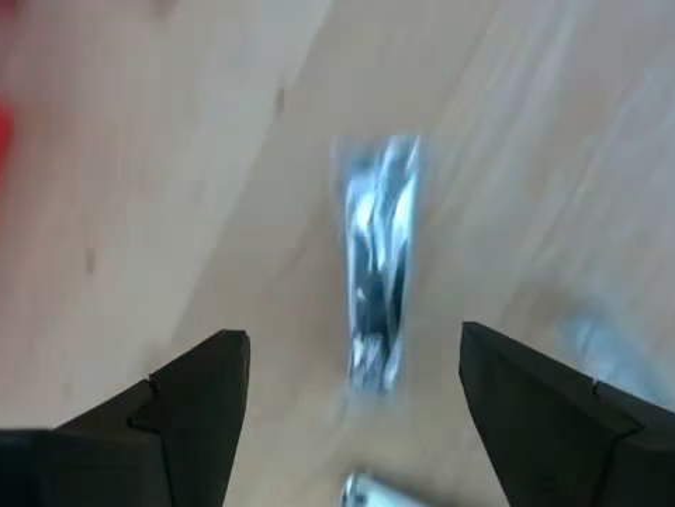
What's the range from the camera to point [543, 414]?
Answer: 7.5 centimeters
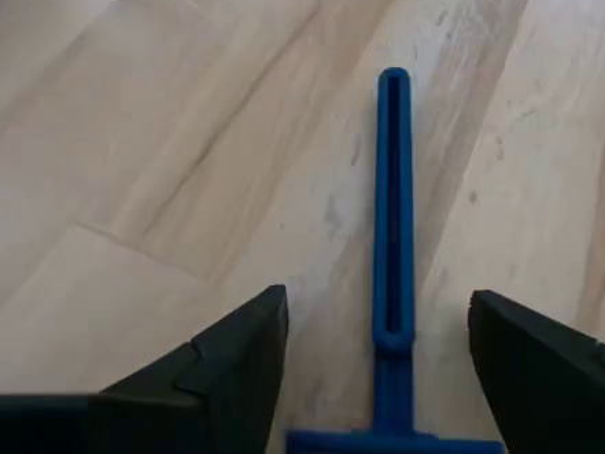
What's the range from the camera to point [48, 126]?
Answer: 12.9 centimeters
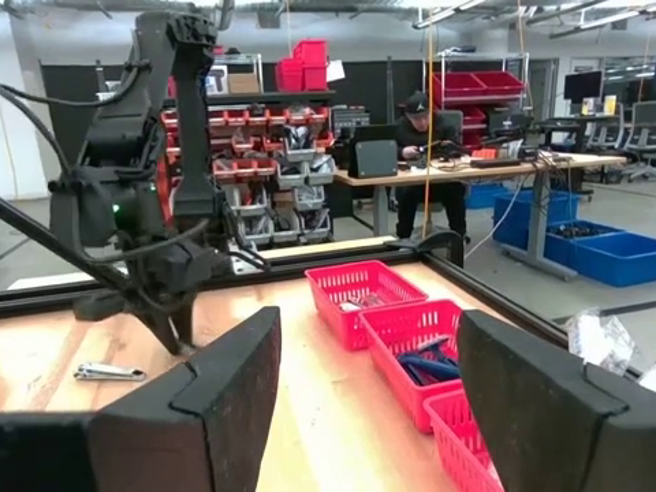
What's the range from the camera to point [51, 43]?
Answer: 446.1 centimeters
